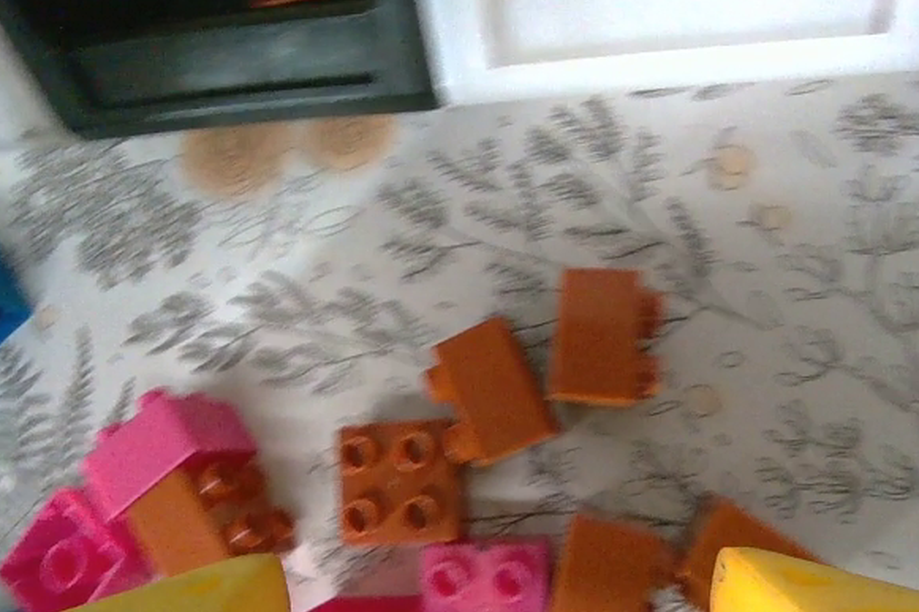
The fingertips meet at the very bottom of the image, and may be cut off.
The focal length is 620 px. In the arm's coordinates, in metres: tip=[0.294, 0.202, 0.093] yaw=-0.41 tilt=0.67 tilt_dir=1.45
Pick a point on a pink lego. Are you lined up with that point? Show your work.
Pink lego: at (483, 593)
Where the gripper would land if lowered vertically: (556, 538)
Gap right in the picture ≈ -0.018 m
Gap up in the picture ≈ -0.012 m
Picture right, in the arm's axes = (cos(yaw), sin(yaw)) = (cos(-0.41), sin(-0.41)) = (0.917, -0.399)
Picture up, in the arm's axes = (-sin(yaw), cos(yaw)) = (0.399, 0.917)
Move = gap right * picture right + gap up * picture up = -0.018 * (0.917, -0.399) + (-0.012) * (0.399, 0.917) = (-0.021, -0.004) m
Target = tip + move = (0.294, 0.202) + (-0.021, -0.004) = (0.273, 0.198) m
Length of the move = sqrt((-0.021)^2 + (-0.004)^2) = 0.021 m
Lined up (within 0.02 m)? 0.021 >= 0.02, so no
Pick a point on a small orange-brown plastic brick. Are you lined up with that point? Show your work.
Small orange-brown plastic brick: at (483, 377)
Where the gripper would land if lowered vertically: (556, 538)
Gap right in the picture ≈ -0.014 m
Gap up in the picture ≈ 0.040 m
Picture right, in the arm's axes = (cos(yaw), sin(yaw)) = (cos(-0.41), sin(-0.41)) = (0.917, -0.399)
Picture up, in the arm's axes = (-sin(yaw), cos(yaw)) = (0.399, 0.917)
Move = gap right * picture right + gap up * picture up = -0.014 * (0.917, -0.399) + 0.040 * (0.399, 0.917) = (0.003, 0.042) m
Target = tip + move = (0.294, 0.202) + (0.003, 0.042) = (0.297, 0.244) m
Length of the move = sqrt(0.003^2 + 0.042^2) = 0.042 m
Lined up (within 0.02 m)? 0.042 >= 0.02, so no
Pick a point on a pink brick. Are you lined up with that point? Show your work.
Pink brick: at (195, 429)
Where the gripper would land if lowered vertically: (556, 538)
Gap right in the picture ≈ -0.096 m
Gap up in the picture ≈ 0.029 m
Picture right, in the arm's axes = (cos(yaw), sin(yaw)) = (cos(-0.41), sin(-0.41)) = (0.917, -0.399)
Picture up, in the arm's axes = (-sin(yaw), cos(yaw)) = (0.399, 0.917)
Move = gap right * picture right + gap up * picture up = -0.096 * (0.917, -0.399) + 0.029 * (0.399, 0.917) = (-0.076, 0.065) m
Target = tip + move = (0.294, 0.202) + (-0.076, 0.065) = (0.218, 0.267) m
Length of the move = sqrt((-0.076)^2 + 0.065^2) = 0.100 m
Lined up (within 0.02 m)? 0.100 >= 0.02, so no
